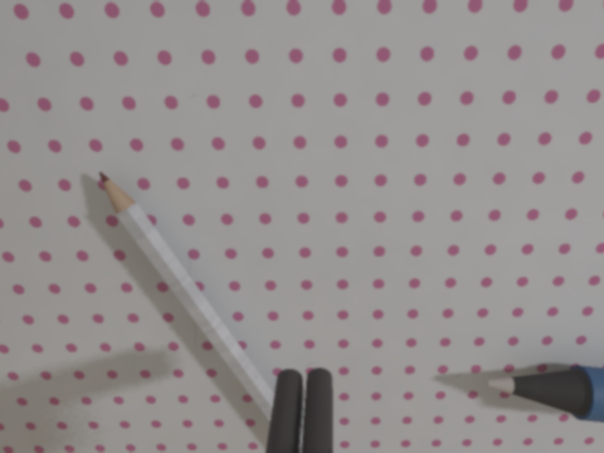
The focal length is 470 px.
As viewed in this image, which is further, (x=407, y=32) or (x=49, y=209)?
(x=49, y=209)

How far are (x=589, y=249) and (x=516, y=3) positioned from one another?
75mm

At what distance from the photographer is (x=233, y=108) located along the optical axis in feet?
0.423

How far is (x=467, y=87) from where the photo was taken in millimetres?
122

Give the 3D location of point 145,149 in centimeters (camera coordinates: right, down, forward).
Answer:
(-4.3, -2.1, 13.5)

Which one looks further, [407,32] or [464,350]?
[464,350]

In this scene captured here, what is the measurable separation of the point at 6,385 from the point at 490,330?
16.5 centimetres

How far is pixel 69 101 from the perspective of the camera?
5.17 inches

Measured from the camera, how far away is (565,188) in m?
0.131

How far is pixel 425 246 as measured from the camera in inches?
5.54

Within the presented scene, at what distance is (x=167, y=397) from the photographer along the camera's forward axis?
0.556 ft

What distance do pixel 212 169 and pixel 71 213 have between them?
4.4cm

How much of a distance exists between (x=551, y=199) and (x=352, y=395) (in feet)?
0.302

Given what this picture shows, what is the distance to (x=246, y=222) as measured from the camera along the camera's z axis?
5.57 inches

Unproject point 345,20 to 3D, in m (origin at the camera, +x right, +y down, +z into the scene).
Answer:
(0.011, -0.052, 0.118)

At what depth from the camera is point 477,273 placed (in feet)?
0.470
